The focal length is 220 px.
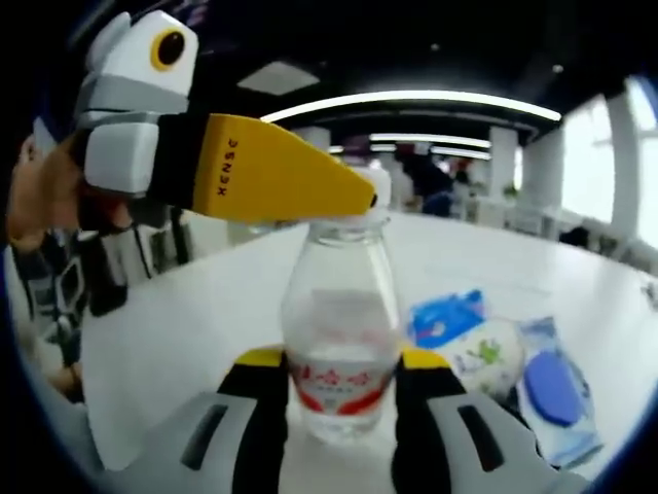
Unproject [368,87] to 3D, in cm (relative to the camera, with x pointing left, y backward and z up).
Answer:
(-51.1, -296.1, 278.7)

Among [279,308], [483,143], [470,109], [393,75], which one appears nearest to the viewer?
[279,308]

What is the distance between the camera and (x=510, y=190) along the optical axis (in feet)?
8.27

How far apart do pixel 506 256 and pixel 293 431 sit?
0.62 metres

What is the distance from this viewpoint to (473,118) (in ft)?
12.29

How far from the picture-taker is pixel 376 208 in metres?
0.07

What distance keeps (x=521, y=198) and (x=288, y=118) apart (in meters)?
4.81

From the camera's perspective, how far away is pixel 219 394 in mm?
57

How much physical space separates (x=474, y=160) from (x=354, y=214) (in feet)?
19.43

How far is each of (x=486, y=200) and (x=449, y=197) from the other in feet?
2.21

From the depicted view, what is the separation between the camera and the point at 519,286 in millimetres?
320

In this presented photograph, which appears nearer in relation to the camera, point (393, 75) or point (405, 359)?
point (405, 359)

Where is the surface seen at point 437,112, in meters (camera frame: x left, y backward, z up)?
(-2.217, -3.830, 3.104)

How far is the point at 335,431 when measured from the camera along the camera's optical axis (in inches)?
3.80

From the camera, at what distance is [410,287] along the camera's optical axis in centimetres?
34.4

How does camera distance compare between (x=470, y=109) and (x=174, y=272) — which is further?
(x=470, y=109)

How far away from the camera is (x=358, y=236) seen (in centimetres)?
7.6

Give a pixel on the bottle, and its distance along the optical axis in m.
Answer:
(340,340), 0.077 m
